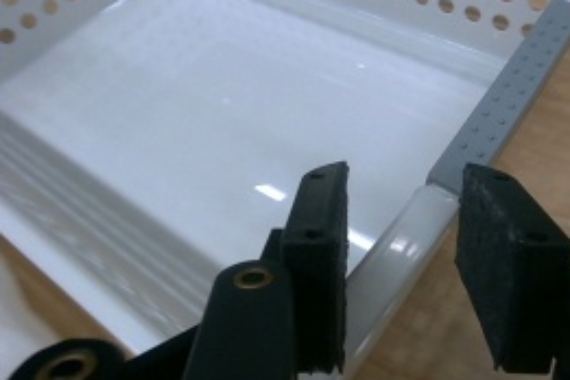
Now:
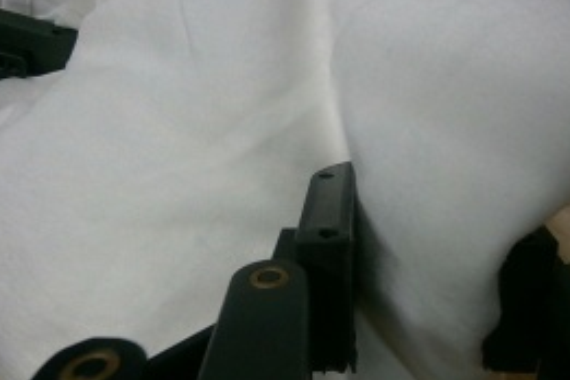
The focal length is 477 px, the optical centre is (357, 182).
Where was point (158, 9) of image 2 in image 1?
out of view
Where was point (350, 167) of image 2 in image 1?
moved
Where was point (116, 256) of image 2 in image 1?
out of view
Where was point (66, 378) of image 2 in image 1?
on the gripper
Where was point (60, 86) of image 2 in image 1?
out of view
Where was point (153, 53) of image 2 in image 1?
out of view
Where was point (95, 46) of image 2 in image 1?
out of view
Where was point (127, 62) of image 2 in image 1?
out of view
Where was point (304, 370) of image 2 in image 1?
on the gripper
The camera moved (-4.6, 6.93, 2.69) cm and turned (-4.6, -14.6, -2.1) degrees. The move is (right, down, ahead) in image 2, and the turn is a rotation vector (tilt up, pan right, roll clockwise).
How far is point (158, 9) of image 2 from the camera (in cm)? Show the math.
Match in image 1: out of view, so can't triangulate
Estimated depth ~ 15.0 cm
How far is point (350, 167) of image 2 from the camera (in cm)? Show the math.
Match in image 1: it moved, so can't triangulate
Estimated depth ~ 10.0 cm
